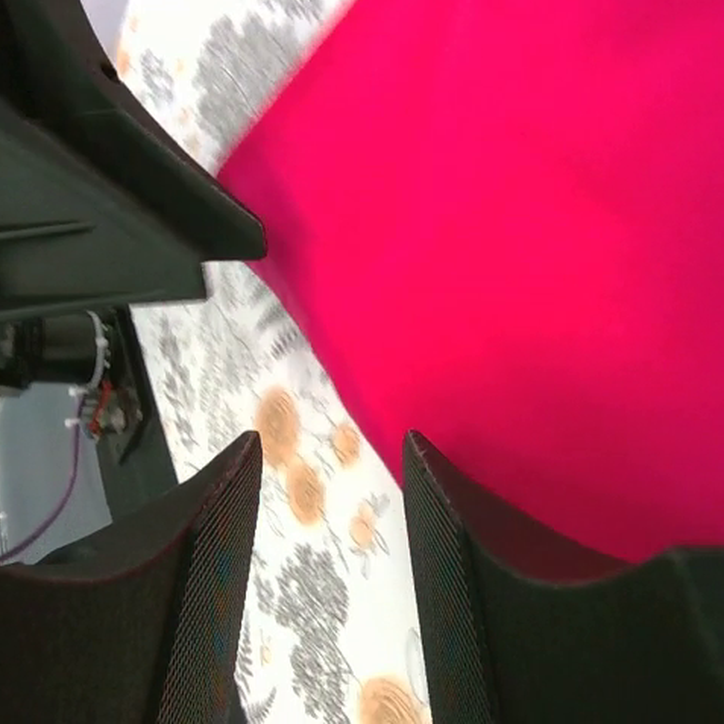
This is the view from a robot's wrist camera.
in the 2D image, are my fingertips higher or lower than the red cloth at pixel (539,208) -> Lower
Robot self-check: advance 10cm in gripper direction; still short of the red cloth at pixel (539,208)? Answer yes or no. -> No
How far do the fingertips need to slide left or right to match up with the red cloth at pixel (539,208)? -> Right: 6.0cm
